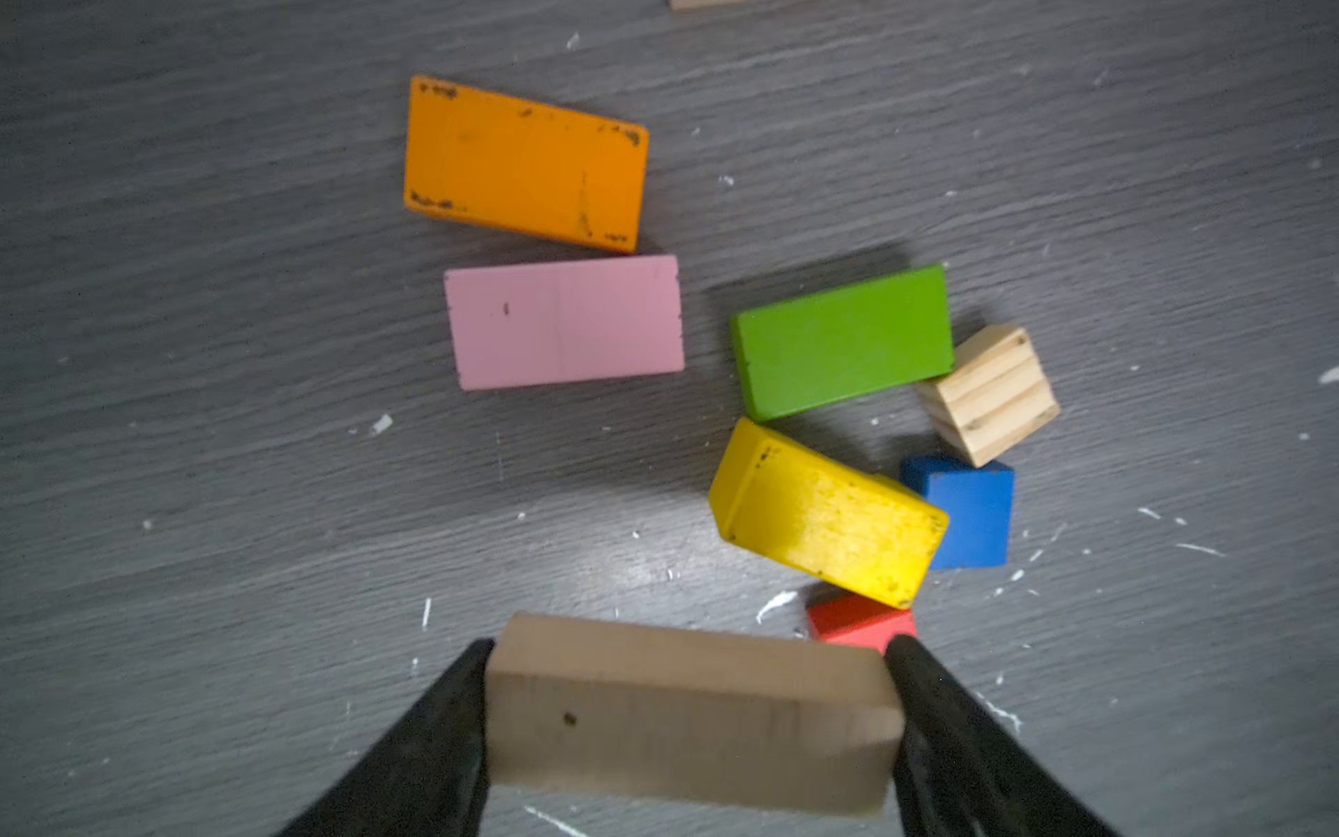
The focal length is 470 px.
If the loose coloured blocks is ranked as less distant from the camera than the tan bar, is that ranking correct or wrong?
=> wrong
Of the loose coloured blocks and the tan bar, is the tan bar the one that isn't nearer the camera?
=> no
With image rows numbered from the top starting at zero, is the row number of the tan bar smaller than that of the loose coloured blocks?
=> no
